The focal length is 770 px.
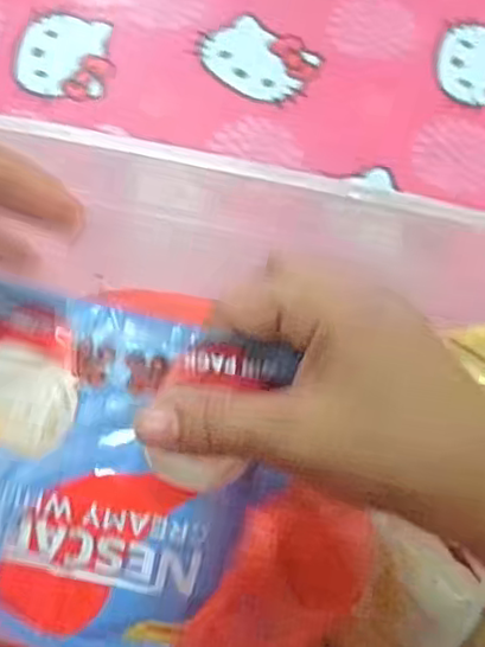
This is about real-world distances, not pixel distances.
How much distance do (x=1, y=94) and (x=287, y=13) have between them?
0.762 feet

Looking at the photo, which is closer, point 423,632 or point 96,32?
point 423,632

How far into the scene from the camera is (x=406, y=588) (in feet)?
1.131

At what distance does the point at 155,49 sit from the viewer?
0.596 meters

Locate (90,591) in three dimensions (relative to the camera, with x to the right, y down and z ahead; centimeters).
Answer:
(-5.4, 9.6, 26.2)

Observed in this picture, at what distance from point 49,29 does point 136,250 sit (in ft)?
0.791

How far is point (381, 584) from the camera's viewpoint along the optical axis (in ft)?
1.157

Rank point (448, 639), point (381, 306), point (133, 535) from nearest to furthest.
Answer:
point (381, 306) → point (133, 535) → point (448, 639)

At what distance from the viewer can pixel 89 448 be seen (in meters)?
0.253

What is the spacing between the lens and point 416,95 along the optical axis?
60.6 cm

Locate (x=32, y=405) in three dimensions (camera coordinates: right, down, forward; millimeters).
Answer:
(-71, 28, 250)

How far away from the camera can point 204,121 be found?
577 mm

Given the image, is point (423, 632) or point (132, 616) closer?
point (132, 616)

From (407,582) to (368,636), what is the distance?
0.109 feet

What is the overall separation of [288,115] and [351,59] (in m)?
0.071

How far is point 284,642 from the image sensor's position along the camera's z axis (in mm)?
258

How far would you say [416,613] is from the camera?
0.338 m

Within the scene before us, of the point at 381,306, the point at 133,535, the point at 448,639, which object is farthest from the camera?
the point at 448,639

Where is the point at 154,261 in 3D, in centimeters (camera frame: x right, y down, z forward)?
(-5.4, -3.7, 46.5)

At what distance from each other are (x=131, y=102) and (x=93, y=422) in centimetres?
37.6

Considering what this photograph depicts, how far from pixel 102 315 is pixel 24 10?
447 millimetres

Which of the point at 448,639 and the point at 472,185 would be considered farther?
the point at 472,185

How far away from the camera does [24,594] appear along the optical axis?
0.869 ft
